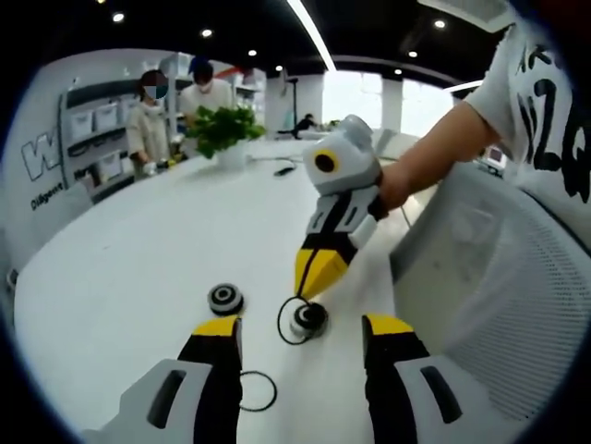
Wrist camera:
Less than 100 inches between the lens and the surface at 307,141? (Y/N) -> Y
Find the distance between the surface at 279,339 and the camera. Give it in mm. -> 180 millimeters
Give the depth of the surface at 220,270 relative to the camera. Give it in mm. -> 269 millimeters
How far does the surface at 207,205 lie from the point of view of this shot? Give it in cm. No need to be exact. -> 47 centimeters
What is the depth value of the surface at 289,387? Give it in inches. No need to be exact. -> 5 inches
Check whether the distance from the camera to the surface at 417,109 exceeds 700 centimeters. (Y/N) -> N
